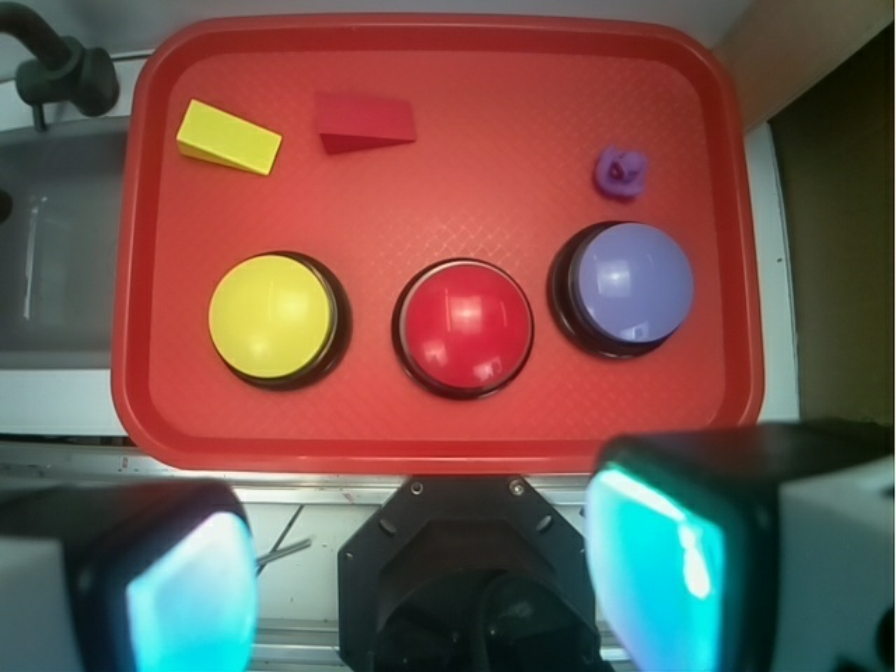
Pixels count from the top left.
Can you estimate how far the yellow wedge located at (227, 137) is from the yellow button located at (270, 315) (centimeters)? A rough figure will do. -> 13
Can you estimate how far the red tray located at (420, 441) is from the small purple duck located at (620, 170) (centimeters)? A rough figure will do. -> 21
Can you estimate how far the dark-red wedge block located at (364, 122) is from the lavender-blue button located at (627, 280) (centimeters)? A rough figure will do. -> 19
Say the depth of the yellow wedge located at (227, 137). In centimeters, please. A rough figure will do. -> 29
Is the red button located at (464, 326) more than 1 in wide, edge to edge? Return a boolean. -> True
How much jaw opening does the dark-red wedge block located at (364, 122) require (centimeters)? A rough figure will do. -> 3
